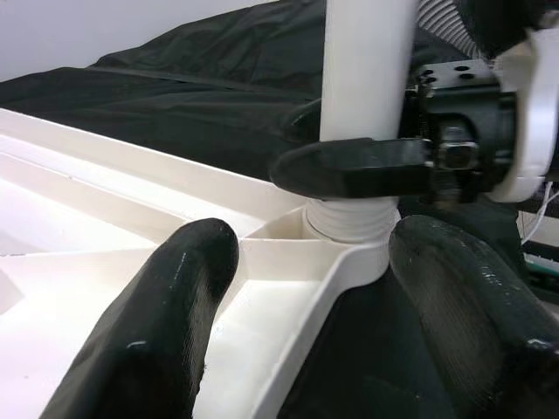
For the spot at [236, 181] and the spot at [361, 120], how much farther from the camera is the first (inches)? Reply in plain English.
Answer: The spot at [236, 181] is 3.1 inches farther back.
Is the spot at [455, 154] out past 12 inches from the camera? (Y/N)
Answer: N.
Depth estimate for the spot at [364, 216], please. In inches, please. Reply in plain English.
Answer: That's 7.2 inches.
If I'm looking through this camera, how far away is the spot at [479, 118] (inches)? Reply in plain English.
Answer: Maybe 5.6 inches.
